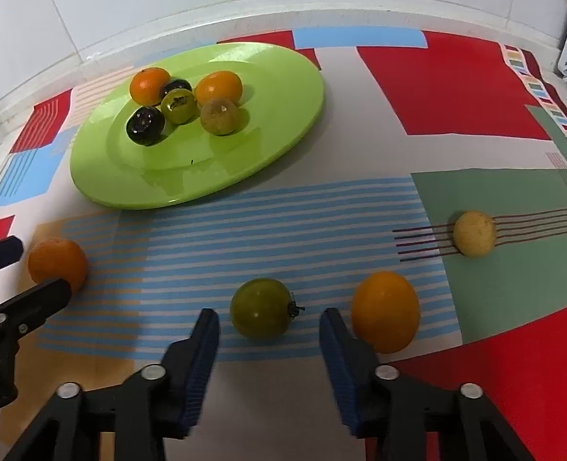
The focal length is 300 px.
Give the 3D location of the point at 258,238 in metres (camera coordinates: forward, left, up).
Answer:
(0.162, 0.014, -0.004)

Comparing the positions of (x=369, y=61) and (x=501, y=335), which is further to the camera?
(x=369, y=61)

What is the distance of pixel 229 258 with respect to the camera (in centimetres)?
15.6

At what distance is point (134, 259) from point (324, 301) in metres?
0.112

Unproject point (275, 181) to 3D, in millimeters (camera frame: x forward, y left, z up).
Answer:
(182, 5, 30)

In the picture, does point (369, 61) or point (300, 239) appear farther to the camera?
point (369, 61)

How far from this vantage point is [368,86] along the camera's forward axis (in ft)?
0.763

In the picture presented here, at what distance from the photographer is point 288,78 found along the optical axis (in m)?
0.222

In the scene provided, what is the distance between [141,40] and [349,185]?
1.005 feet

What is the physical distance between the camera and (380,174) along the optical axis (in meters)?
0.178

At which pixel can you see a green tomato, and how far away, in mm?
(260,308), 118 mm

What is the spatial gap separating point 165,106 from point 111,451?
23.2 centimetres

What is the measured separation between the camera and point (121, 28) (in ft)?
0.845

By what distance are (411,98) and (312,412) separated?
24.0 centimetres

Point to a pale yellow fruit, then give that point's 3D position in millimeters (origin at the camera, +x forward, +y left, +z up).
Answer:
(474, 233), at (129, -98, -1)

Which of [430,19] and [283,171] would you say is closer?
[283,171]

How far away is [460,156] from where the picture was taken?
0.182 m

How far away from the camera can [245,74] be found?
24.5cm

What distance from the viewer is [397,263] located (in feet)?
0.481
